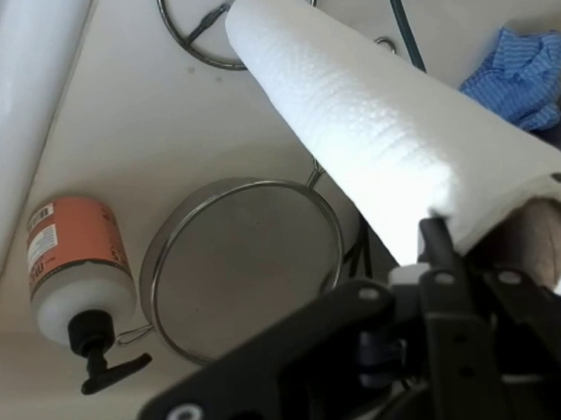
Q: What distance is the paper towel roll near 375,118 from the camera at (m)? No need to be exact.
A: 0.18 meters
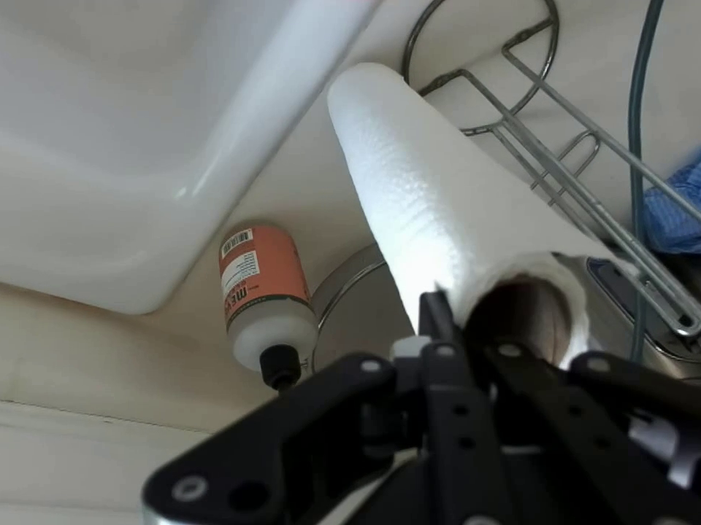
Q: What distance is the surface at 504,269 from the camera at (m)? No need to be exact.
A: 0.15 meters
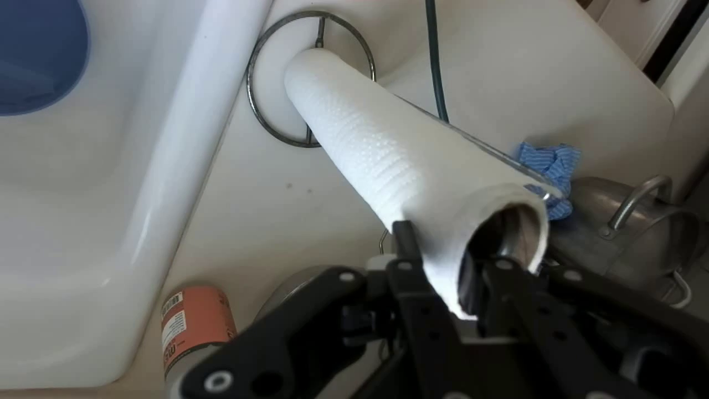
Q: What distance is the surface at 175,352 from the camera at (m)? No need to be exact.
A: 0.35 meters
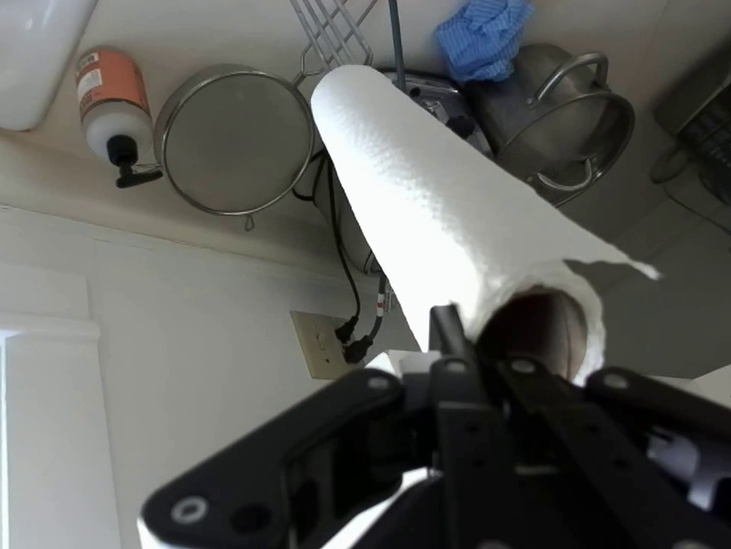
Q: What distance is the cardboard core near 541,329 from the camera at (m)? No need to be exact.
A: 0.17 meters
